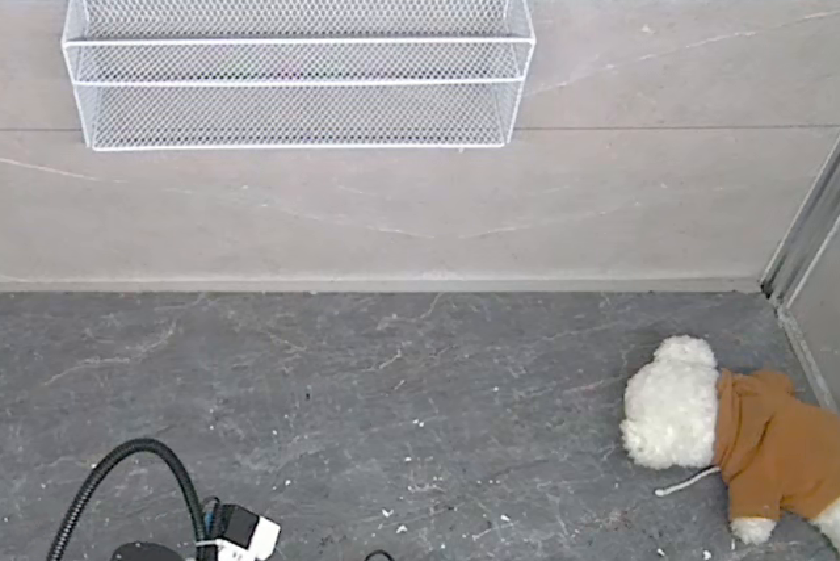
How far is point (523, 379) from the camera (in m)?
1.141
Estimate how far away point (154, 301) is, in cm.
122.4
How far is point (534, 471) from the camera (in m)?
1.060
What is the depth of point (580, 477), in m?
1.056
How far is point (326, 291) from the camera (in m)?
1.234
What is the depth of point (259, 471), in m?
1.060
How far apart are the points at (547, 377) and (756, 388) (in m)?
0.227
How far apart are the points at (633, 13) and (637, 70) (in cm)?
6.7
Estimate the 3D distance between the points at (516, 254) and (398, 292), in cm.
16.0
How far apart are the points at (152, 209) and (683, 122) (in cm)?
62.6
